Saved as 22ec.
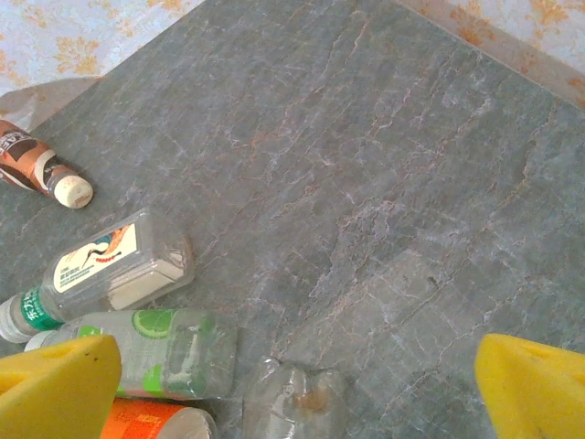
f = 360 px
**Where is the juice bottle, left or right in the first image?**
left

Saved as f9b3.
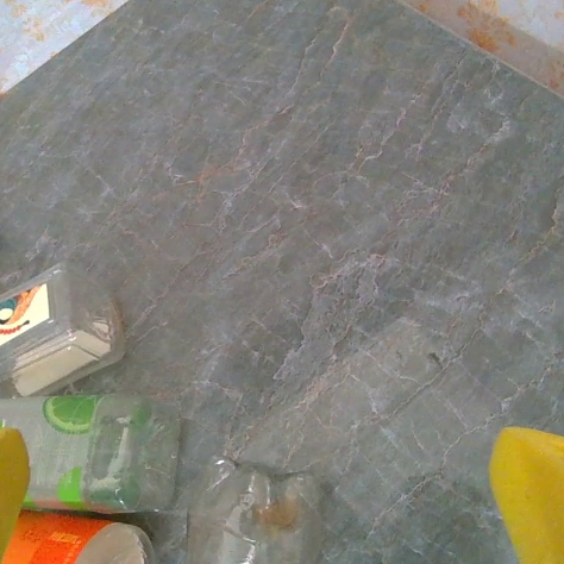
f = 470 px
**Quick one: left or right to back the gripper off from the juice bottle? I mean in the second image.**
right

